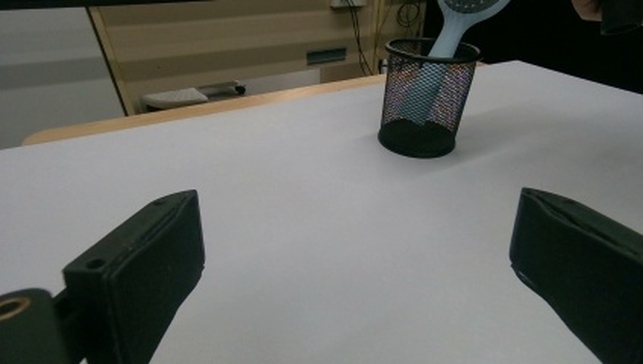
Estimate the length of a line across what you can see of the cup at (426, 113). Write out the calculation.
True span ≈ 12.0 cm
Opposite edges: (423, 156), (434, 40)
Span in the image = √((434 - 423)² + (156 - 40)²) = 117 px
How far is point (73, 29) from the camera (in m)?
1.07
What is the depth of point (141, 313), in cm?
6.3
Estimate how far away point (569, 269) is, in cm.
7.1
